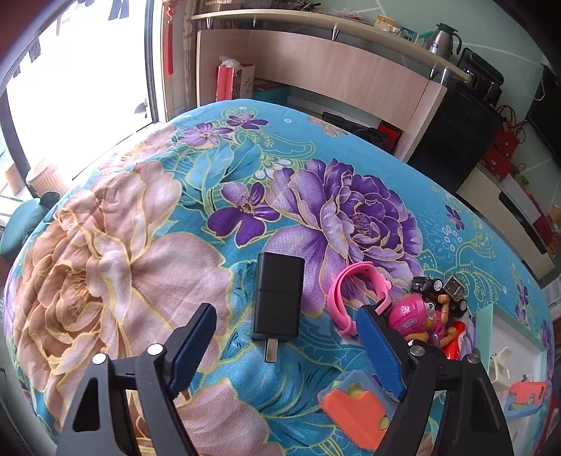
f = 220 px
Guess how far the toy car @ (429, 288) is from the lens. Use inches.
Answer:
about 6.2 inches
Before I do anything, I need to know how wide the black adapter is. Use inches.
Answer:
about 1.1 inches
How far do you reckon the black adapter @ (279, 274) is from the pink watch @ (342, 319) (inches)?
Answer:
about 2.3 inches
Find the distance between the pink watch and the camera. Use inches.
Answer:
about 5.6 inches
